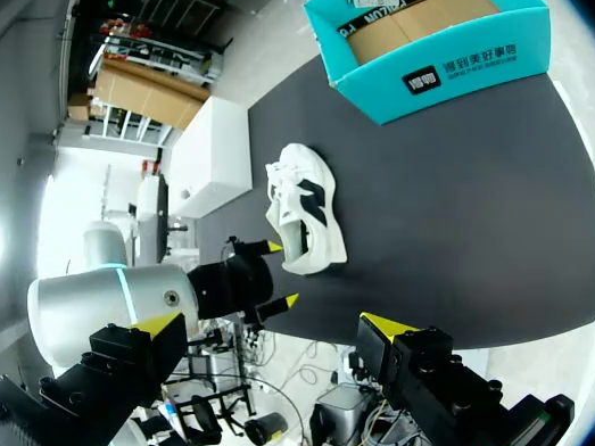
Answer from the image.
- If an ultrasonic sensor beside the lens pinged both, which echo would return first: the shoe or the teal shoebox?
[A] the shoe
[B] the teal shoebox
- [B]
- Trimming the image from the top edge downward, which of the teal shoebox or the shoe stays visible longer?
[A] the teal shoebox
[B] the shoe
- [B]
